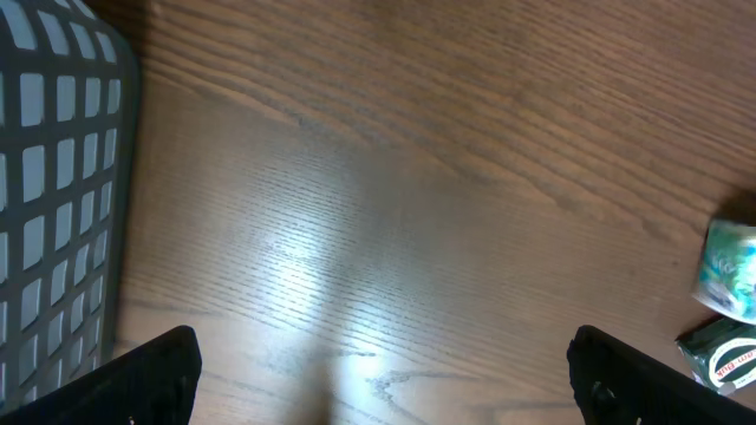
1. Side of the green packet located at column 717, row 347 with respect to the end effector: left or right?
right
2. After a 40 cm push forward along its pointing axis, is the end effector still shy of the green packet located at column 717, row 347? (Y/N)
N
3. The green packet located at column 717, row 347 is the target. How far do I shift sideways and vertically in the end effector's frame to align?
30.4 cm to the right, 18.7 cm down
